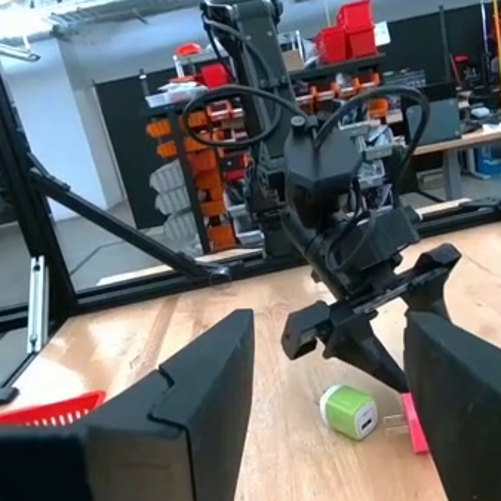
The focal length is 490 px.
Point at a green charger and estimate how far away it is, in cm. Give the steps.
Location: (346, 405)
Edge pixels: (321, 397), (376, 424)
Apparent size = sqrt((376 - 321)^2 + (424 - 397)^2) = 61 px
True size: about 4.5 cm
Depth = focal length * true size / apparent size = 490 * 4.5 / 61 = 36.1 cm
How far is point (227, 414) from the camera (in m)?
0.079
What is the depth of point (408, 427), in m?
0.352
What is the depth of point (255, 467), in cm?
34.8
